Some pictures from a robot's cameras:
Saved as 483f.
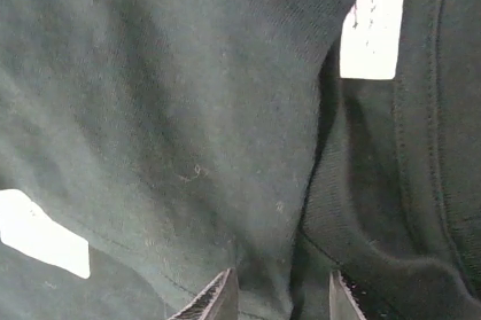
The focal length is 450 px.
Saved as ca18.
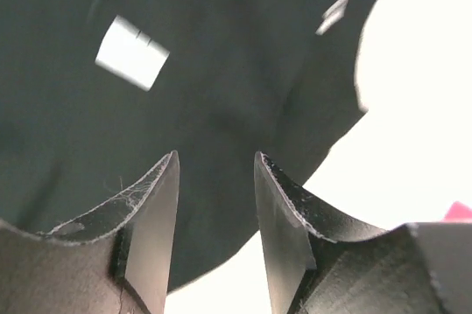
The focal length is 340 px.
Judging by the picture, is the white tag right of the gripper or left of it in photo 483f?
right
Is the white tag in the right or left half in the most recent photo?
left
